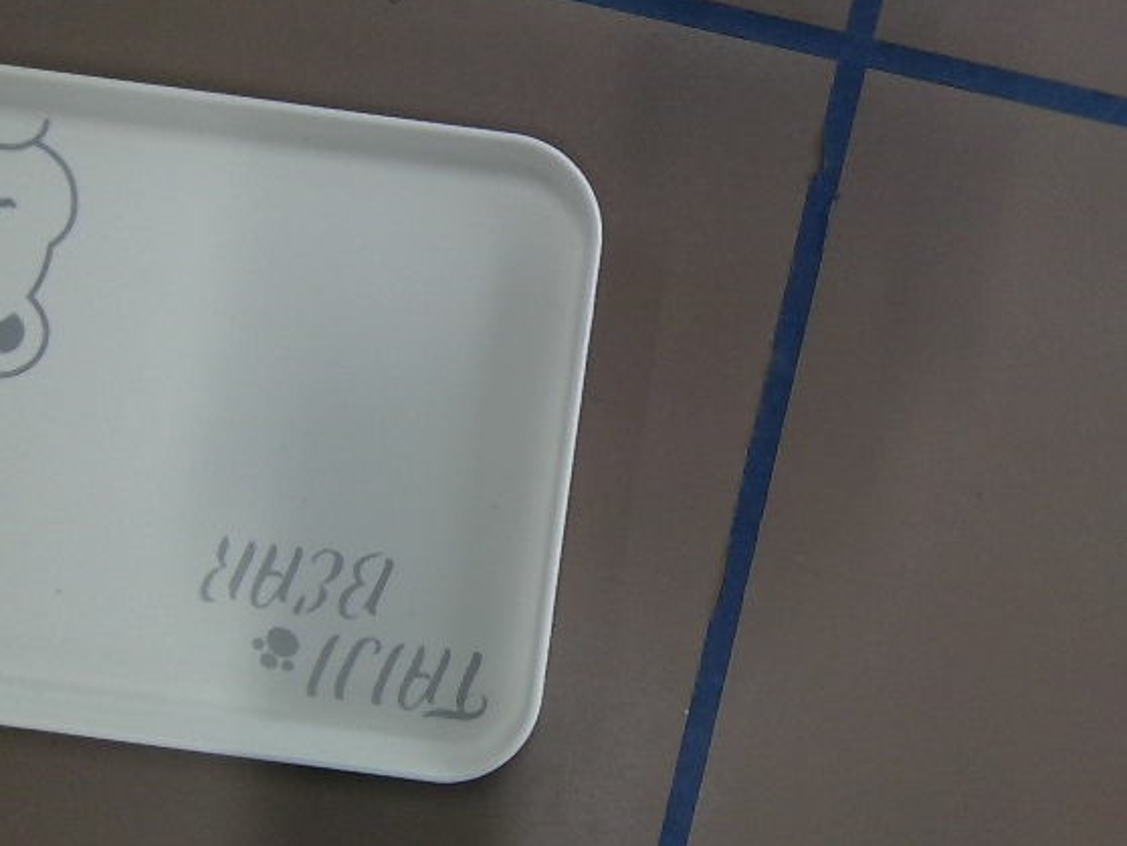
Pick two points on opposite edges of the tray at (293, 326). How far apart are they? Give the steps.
True span: about 22.6 cm
Edges: (223, 751), (306, 108)
Span in pixels = sqrt((306 - 223)^2 + (751 - 108)^2) = 648 px
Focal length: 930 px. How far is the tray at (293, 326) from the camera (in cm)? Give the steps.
Distance from the camera = focal length * true span / span in pixels = 930 * 22.6 / 648 = 32.4 cm
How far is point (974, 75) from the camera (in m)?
0.33
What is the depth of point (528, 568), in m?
0.33
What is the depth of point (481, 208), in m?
0.33
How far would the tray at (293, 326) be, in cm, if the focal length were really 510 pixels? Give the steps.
Distance from the camera = focal length * true span / span in pixels = 510 * 22.6 / 648 = 17.8 cm
